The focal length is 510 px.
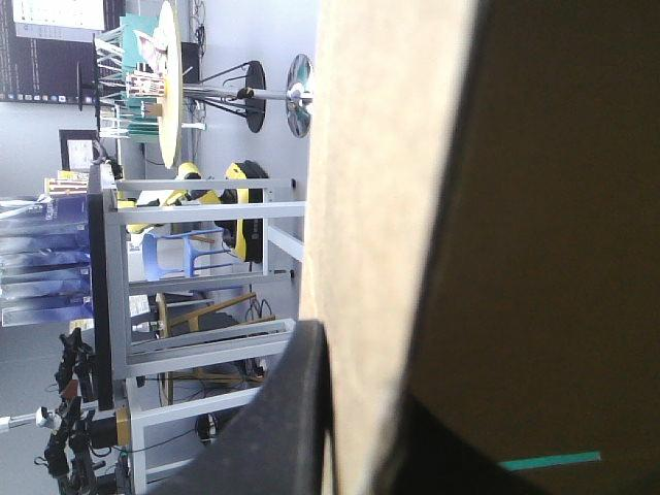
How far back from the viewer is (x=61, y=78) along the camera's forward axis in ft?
16.520

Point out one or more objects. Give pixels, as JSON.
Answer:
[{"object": "box wall", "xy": [382, 206]}]

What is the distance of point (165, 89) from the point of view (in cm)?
322.1

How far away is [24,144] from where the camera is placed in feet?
16.772

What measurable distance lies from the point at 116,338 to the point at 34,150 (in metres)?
4.045

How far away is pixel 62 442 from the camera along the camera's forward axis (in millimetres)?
1832

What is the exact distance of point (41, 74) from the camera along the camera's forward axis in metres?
4.984

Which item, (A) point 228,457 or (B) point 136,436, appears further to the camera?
(B) point 136,436

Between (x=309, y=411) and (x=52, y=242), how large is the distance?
263.9 cm

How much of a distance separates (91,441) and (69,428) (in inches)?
4.03

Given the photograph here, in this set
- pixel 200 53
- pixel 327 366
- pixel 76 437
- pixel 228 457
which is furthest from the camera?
pixel 200 53

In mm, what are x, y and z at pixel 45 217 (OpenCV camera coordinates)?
(-1301, -23, 2390)

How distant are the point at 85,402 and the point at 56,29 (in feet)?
13.775

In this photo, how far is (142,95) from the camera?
10.996ft

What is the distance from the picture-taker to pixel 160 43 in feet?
10.671

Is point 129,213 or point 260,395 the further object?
point 129,213

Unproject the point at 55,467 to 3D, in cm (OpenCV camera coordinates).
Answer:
(-96.4, 87.5, 183.2)

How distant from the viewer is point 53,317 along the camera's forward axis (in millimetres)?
2468
